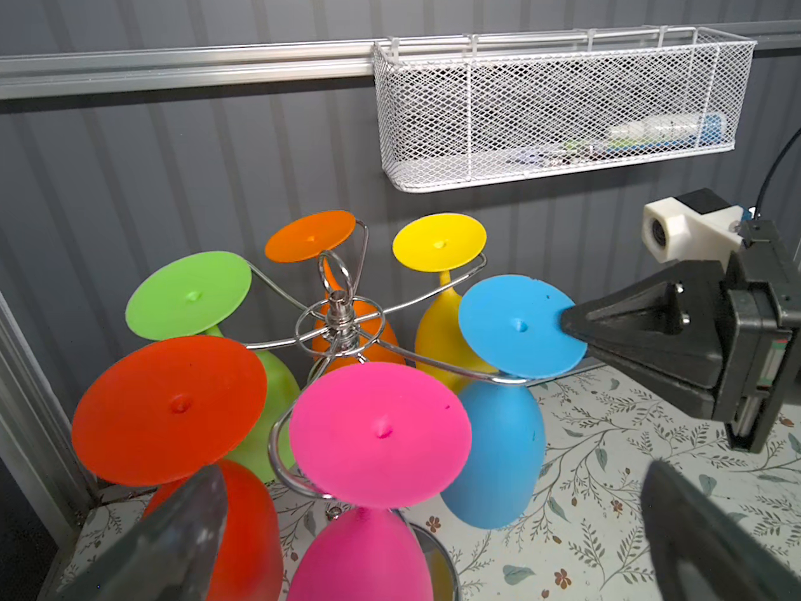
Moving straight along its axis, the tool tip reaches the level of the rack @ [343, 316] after 6.4 inches.
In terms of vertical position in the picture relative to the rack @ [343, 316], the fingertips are further down.
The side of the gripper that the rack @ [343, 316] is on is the left.
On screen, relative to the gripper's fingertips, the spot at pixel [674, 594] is lower.
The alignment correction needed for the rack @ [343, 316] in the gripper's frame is 2.1 inches left and 2.9 inches down.
